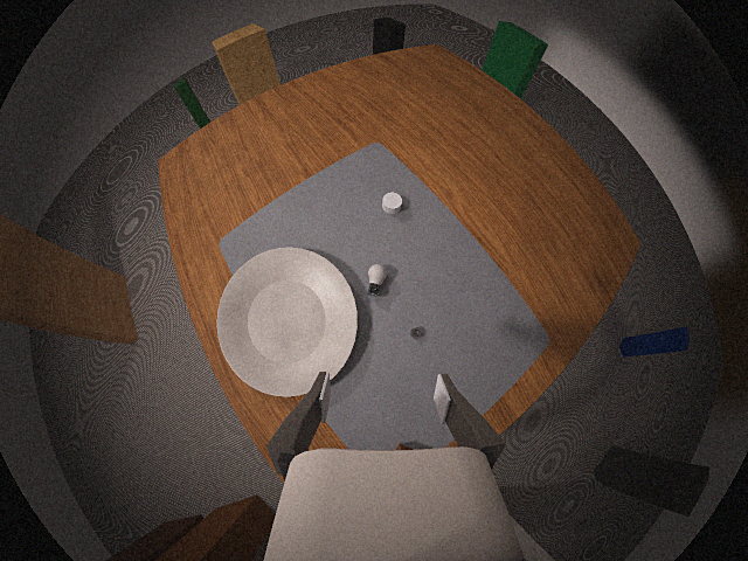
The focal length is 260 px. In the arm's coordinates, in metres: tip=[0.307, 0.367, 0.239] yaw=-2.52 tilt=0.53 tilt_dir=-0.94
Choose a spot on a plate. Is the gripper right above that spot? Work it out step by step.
Plate: pixel (286, 320)
Going straight down, the gripper lands at: (375, 364)
Error right in the picture ≈ -0.140 m
Error up in the picture ≈ 0.059 m
Picture right, in the arm's axes = (cos(yaw), sin(yaw)) = (cos(-2.52), sin(-2.52)) = (-0.813, -0.582)
Picture up, in the arm's axes = (-sin(yaw), cos(yaw)) = (0.582, -0.813)
Move = error right × picture right + error up × picture up = -0.140 × (-0.813, -0.582) + 0.059 × (0.582, -0.813) = (0.148, 0.034) m
Goal = tip + move = (0.307, 0.367) + (0.148, 0.034) = (0.455, 0.401) m
Distance to move = √(0.148² + 0.034²) = 0.152 m
Lined up (within 0.02 m)? 0.152 ≥ 0.02, so no
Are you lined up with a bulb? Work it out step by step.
Bulb: pixel (375, 278)
Going straight down, the gripper lands at: (375, 364)
Error right in the picture ≈ -0.004 m
Error up in the picture ≈ 0.126 m
Picture right, in the arm's axes = (cos(yaw), sin(yaw)) = (cos(-2.52), sin(-2.52)) = (-0.813, -0.582)
Picture up, in the arm's axes = (-sin(yaw), cos(yaw)) = (0.582, -0.813)
Move = error right × picture right + error up × picture up = -0.004 × (-0.813, -0.582) + 0.126 × (0.582, -0.813) = (0.077, -0.100) m
Goal = tip + move = (0.307, 0.367) + (0.077, -0.100) = (0.384, 0.267) m
Distance to move = √(0.077² + (-0.100)²) = 0.126 m
Lined up (within 0.02 m)? 0.126 ≥ 0.02, so no
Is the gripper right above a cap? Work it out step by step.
Cap: pixel (392, 202)
Going straight down, the gripper lands at: (375, 364)
Error right in the picture ≈ 0.020 m
Error up in the picture ≈ 0.264 m
Picture right, in the arm's axes = (cos(yaw), sin(yaw)) = (cos(-2.52), sin(-2.52)) = (-0.813, -0.582)
Picture up, in the arm's axes = (-sin(yaw), cos(yaw)) = (0.582, -0.813)
Move = error right × picture right + error up × picture up = 0.020 × (-0.813, -0.582) + 0.264 × (0.582, -0.813) = (0.137, -0.226) m
Goal = tip + move = (0.307, 0.367) + (0.137, -0.226) = (0.444, 0.141) m
Distance to move = √(0.137² + (-0.226)²) = 0.264 m
Lined up (within 0.02 m)? 0.264 ≥ 0.02, so no
